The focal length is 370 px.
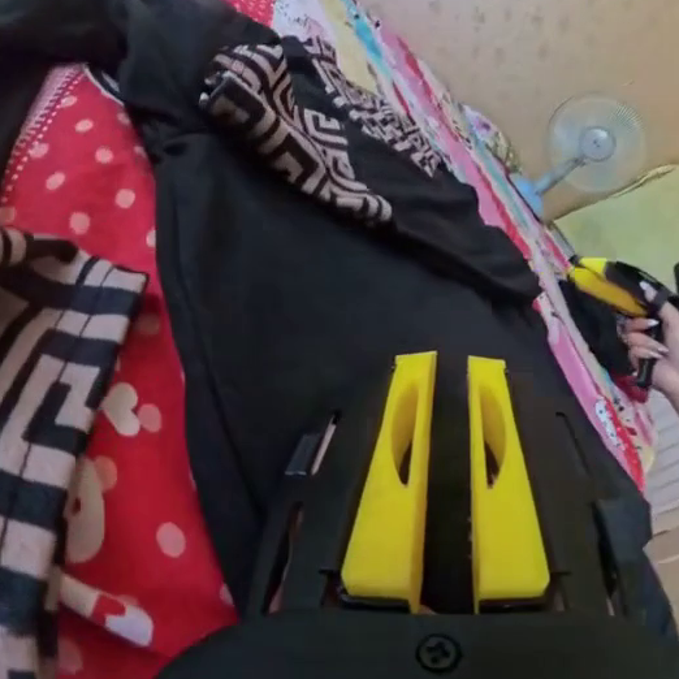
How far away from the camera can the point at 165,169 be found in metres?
0.142

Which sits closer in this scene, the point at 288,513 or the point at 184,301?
the point at 288,513

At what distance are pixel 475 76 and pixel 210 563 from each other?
73.78 inches

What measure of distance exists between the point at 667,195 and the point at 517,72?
4.973 ft

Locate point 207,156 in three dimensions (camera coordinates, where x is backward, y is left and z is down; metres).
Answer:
(-0.151, 0.062, -0.079)

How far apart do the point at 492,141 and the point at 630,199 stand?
1.431 metres

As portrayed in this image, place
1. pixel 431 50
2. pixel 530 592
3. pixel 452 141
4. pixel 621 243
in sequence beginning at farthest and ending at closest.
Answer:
1. pixel 621 243
2. pixel 431 50
3. pixel 452 141
4. pixel 530 592

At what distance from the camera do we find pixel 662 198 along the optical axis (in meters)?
1.754

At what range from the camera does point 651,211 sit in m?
1.799

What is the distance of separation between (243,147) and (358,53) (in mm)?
586

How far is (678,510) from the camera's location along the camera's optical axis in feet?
5.287

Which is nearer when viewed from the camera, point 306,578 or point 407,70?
point 306,578

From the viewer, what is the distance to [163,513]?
0.288 ft

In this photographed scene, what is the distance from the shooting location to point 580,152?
124.9 centimetres

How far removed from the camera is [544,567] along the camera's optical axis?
0.053 metres

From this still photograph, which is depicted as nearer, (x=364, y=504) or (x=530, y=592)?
(x=530, y=592)

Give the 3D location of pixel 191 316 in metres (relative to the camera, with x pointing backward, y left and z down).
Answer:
(-0.119, 0.049, -0.008)

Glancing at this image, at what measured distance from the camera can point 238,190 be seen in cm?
16.0

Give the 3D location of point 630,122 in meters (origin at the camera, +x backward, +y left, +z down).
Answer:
(-1.023, -1.090, -0.936)

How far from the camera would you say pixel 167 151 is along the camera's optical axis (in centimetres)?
14.5

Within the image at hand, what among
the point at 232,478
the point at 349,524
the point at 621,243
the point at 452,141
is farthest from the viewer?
the point at 621,243
